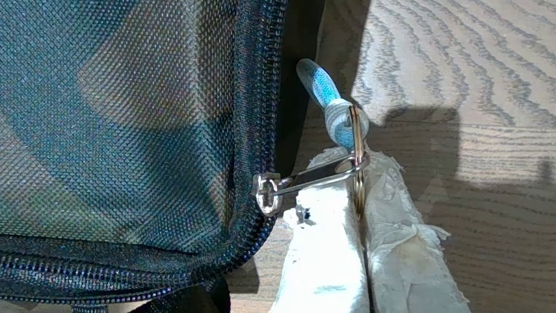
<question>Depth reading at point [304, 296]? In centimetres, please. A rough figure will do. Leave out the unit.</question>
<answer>8</answer>
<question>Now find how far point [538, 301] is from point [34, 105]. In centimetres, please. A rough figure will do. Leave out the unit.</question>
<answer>31</answer>
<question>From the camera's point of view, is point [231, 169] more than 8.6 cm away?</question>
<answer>Yes</answer>
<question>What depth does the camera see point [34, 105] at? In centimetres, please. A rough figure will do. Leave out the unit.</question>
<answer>12</answer>
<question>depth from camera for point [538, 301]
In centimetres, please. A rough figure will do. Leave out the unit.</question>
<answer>27</answer>
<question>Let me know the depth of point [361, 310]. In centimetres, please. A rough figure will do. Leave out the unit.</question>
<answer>8</answer>
